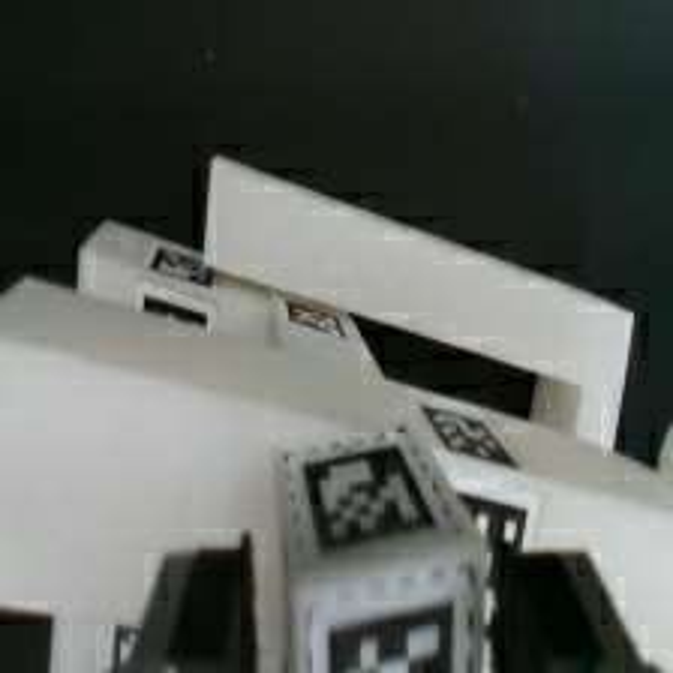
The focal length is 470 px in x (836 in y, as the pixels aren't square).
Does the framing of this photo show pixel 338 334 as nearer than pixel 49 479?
No

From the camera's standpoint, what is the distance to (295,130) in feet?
0.622

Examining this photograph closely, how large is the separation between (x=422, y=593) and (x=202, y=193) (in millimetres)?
145

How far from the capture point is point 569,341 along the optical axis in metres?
0.190

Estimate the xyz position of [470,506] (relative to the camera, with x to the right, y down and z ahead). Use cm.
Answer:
(3.0, 2.3, 10.9)

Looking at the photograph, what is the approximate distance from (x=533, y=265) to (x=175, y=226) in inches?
6.10

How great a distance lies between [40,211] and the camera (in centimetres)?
17.5

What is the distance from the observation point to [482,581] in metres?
0.068

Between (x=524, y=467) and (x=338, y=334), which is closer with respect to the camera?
(x=524, y=467)

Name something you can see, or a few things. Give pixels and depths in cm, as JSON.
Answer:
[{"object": "chair", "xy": [392, 271], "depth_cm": 17.2}]

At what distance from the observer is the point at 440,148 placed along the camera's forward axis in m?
0.202

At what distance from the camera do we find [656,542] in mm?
121

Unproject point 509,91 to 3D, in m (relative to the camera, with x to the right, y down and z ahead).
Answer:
(0.072, -0.058, 0.205)

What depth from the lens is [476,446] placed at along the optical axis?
0.117 metres

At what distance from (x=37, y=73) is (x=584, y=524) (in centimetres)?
19.3

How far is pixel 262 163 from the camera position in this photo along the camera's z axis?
0.189 meters

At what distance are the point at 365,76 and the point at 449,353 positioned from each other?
0.252ft

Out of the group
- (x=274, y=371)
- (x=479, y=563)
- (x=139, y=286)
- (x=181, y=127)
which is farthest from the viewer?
(x=181, y=127)
